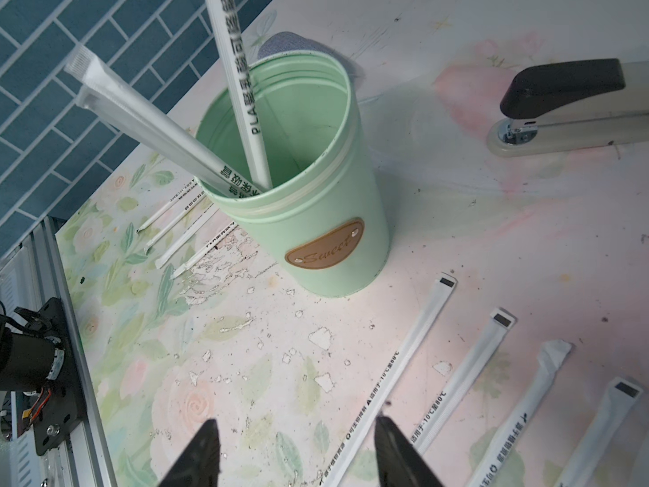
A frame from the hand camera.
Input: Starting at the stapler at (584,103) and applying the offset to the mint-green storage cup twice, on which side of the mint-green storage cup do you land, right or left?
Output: Left.
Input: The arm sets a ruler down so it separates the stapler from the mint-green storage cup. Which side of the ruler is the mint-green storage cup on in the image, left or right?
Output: Left.
